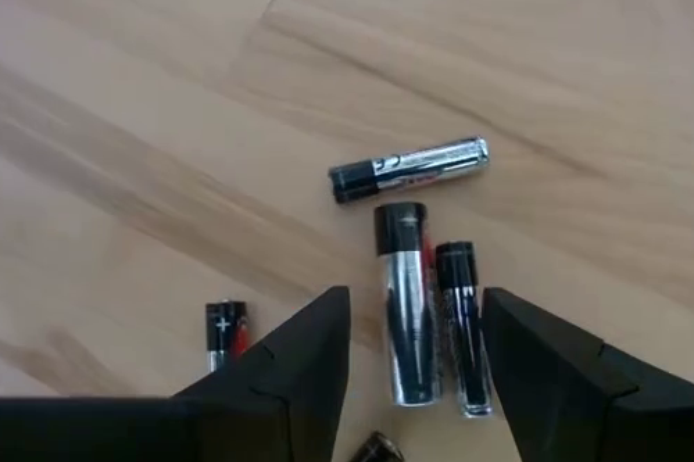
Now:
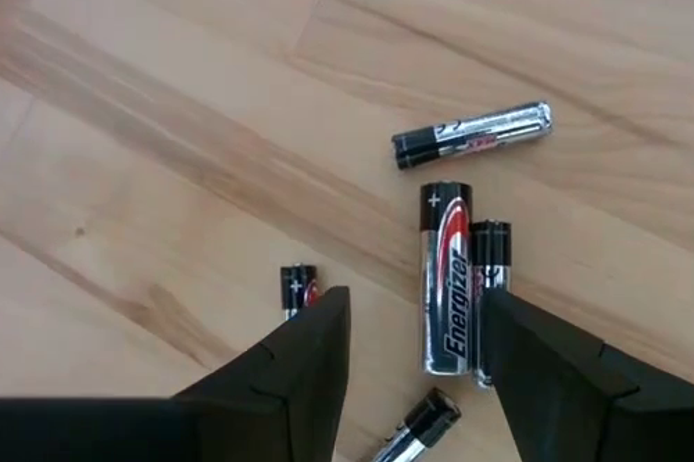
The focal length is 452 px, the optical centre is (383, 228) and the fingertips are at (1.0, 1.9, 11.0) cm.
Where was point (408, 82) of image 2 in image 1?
[346, 114]
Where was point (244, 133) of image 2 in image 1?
[169, 161]
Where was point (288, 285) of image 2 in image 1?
[214, 323]
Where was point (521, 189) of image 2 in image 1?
[460, 223]
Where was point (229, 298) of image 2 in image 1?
[146, 342]
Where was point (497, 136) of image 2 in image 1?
[436, 171]
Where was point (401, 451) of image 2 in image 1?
out of view
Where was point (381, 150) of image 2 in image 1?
[317, 183]
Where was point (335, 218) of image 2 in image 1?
[268, 252]
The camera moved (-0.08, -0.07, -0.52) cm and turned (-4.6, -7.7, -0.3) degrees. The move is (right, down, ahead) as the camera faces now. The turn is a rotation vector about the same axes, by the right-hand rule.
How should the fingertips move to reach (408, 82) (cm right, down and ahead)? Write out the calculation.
Same point in image 1: (346, 114)
Lens distortion: small
Corrected for the turn = (346, 114) rotated by (4.6, 7.7, 0.3) degrees = (407, 75)
Disparity in y = 75 - 82 = -7 px, too small to triangulate
Depth by eye ~ 13.5 cm
Right of the camera = (x - centre x) * depth / focal length = (408 - 383) * 13.5 / 452 = 0.7 cm
Down from the camera = (y - centre y) * depth / focal length = (82 - 228) * 13.5 / 452 = -4.4 cm
Offset = (right, down, depth) - fingertips = (0.7, -4.4, 13.5) - (1.0, 1.9, 11.0) = (-0.3, -6.3, 2.5) cm
Between the fingers? no
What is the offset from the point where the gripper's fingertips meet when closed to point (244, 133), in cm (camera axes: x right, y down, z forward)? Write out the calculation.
Same point in image 1: (169, 161)
Lens distortion: small
Corrected for the turn = (169, 161) rotated by (4.6, 7.7, 0.3) degrees = (237, 127)
Disparity in x = 237 - 244 = -7 px, too small to triangulate
Depth by eye ~ 14.2 cm
Right of the camera = (x - centre x) * depth / focal length = (244 - 383) * 14.2 / 452 = -4.4 cm
Down from the camera = (y - centre y) * depth / focal length = (133 - 228) * 14.2 / 452 = -3.0 cm
Offset = (right, down, depth) - fingertips = (-4.4, -3.0, 14.2) - (1.0, 1.9, 11.0) = (-5.4, -4.9, 3.2) cm
Between the fingers? no
